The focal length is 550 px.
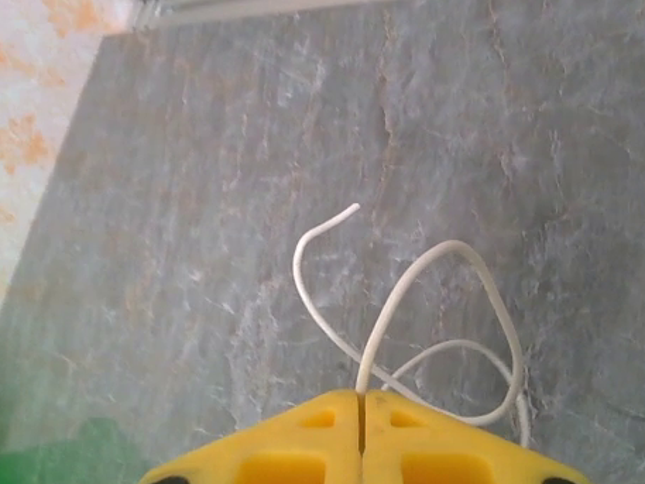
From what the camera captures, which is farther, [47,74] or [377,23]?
[47,74]

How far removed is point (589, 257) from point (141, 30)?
0.457m

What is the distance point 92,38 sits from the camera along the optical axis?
572 mm

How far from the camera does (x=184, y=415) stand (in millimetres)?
303

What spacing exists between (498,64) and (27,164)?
1.665 feet

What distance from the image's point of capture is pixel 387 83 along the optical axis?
251 millimetres

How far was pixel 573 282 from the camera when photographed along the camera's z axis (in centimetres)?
16.9

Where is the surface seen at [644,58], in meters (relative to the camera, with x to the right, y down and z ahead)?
(0.104, -0.059, 0.167)

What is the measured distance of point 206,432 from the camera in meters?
0.286

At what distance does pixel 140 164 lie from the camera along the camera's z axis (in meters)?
0.426

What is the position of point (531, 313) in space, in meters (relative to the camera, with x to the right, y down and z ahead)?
(0.068, 0.023, 0.177)

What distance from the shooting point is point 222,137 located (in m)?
0.347

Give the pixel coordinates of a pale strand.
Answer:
(450, 247)

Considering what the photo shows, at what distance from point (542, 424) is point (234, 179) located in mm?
217

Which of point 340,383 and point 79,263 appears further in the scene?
point 79,263

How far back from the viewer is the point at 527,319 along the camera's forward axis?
0.581 ft

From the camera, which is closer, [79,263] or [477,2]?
[477,2]

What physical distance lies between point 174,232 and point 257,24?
5.64 inches
